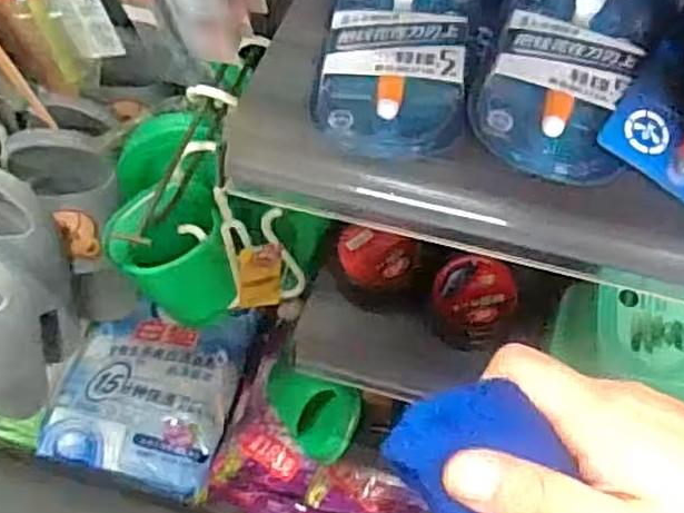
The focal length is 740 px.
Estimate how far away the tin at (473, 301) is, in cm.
67.6
